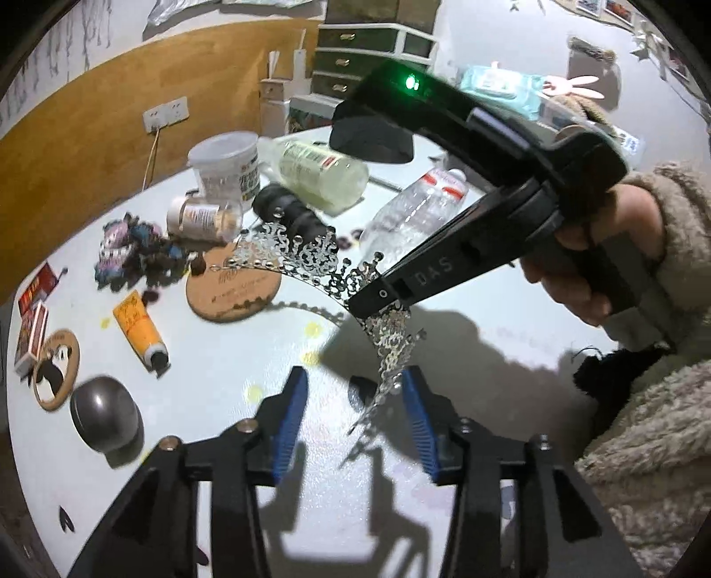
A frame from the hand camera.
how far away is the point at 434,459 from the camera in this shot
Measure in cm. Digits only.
6.8

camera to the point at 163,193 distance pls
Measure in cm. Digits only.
30.7

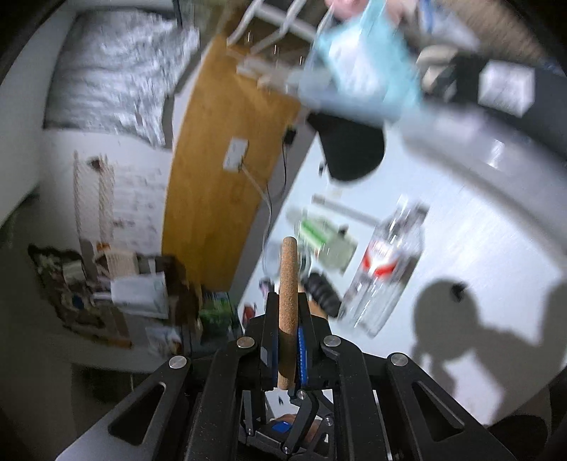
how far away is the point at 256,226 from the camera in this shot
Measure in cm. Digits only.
126.7

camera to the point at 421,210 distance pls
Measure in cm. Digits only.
28.0

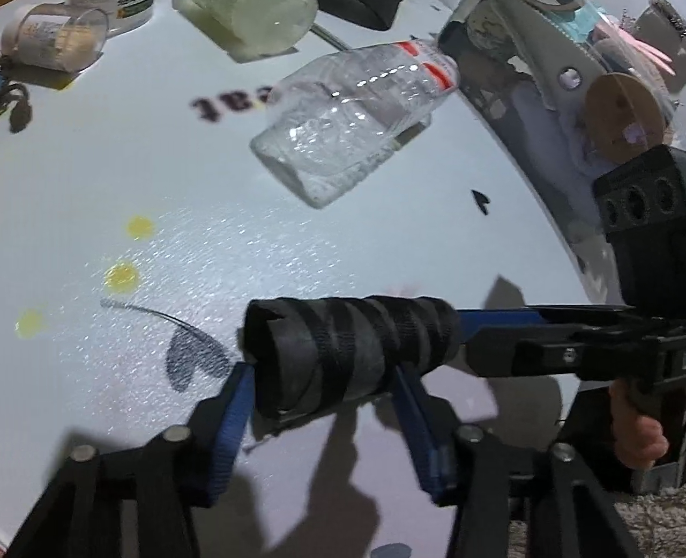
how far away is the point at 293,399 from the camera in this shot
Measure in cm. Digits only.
10.8

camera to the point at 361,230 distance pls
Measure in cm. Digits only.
19.2

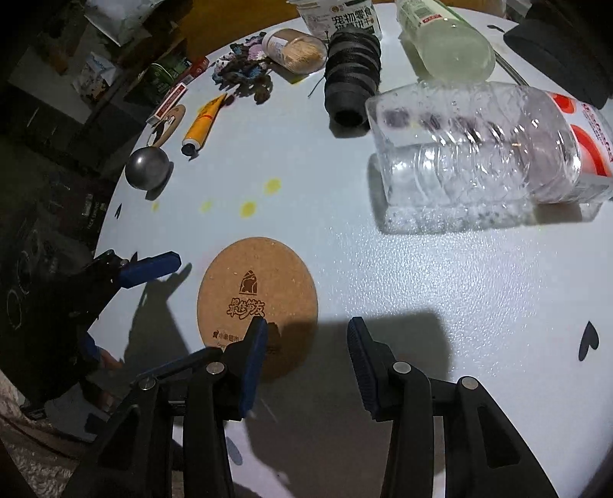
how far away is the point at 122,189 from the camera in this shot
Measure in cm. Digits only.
32.2

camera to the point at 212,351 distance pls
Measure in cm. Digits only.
11.4

